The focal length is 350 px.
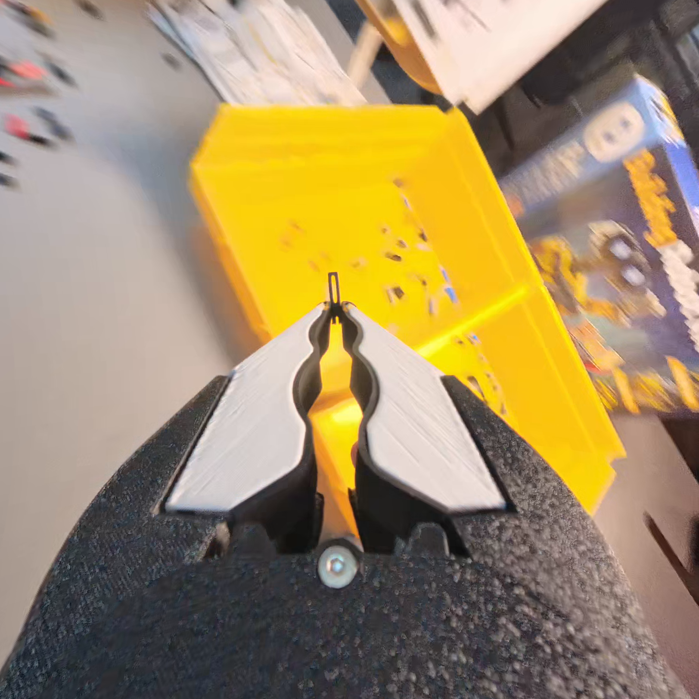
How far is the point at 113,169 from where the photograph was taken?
0.278m

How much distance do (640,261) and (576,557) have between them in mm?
395

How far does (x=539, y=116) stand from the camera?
2315mm

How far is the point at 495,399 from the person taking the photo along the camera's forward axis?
0.453 metres

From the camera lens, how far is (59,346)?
0.770 feet

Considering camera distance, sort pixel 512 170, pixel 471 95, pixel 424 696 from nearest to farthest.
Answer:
pixel 424 696 → pixel 471 95 → pixel 512 170

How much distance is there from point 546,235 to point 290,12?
0.406 meters

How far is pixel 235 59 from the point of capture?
346mm

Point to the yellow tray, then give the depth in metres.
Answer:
[330, 179], 0.367 metres

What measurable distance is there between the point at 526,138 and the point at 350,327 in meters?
2.791

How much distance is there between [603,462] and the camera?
1.271 ft

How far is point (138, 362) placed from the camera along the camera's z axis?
25.8 centimetres

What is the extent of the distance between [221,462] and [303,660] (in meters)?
0.038

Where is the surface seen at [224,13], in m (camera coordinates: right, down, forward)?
(-0.135, -0.362, 0.360)

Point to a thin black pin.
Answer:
(333,286)

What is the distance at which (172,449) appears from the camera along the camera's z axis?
7.4 centimetres

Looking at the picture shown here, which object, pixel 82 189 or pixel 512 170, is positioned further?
pixel 512 170

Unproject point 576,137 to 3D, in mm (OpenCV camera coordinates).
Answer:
(241, -227, 371)

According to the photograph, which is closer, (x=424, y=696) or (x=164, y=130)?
(x=424, y=696)
